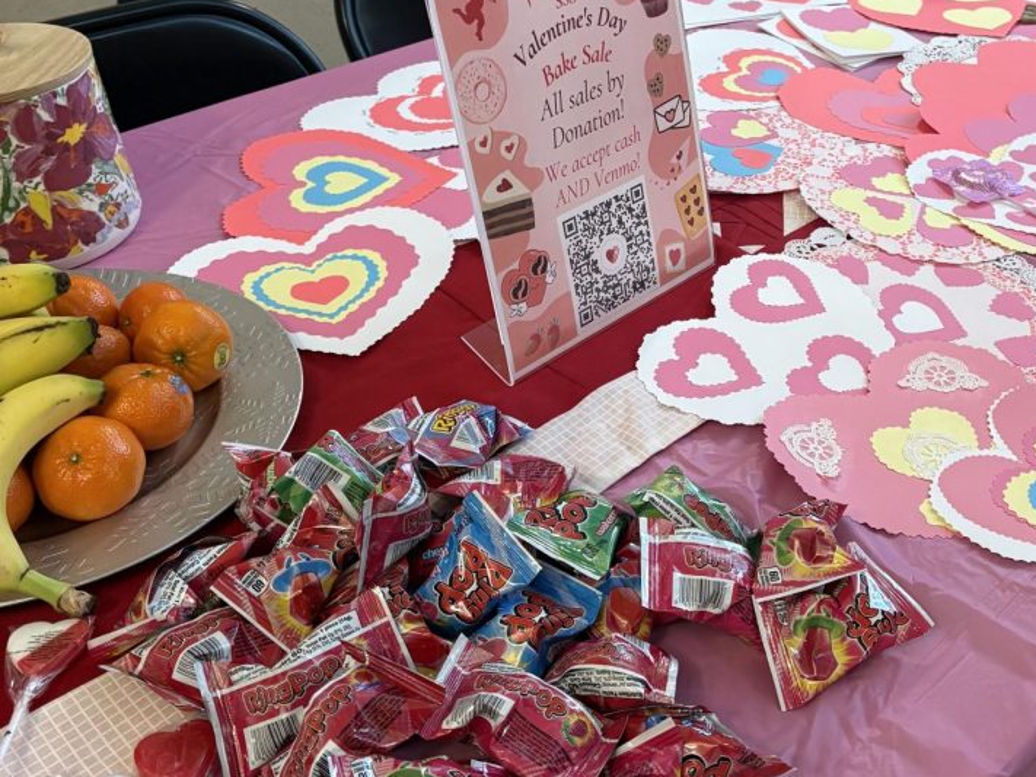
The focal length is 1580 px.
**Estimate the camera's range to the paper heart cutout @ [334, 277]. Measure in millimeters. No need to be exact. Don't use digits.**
nine hundred ninety-six millimetres

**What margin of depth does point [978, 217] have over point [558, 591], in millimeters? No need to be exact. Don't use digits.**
three hundred forty-seven millimetres

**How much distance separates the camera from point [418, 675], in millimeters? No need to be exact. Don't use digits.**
six hundred seventy-five millimetres

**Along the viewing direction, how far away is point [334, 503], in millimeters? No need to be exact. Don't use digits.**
seven hundred thirty-seven millimetres

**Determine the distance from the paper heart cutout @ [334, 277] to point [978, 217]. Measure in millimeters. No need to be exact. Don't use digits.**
four hundred twenty-nine millimetres

